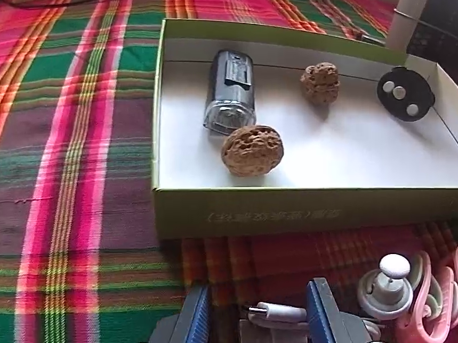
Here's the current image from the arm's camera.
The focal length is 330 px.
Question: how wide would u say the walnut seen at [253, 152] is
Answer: 2.9 centimetres

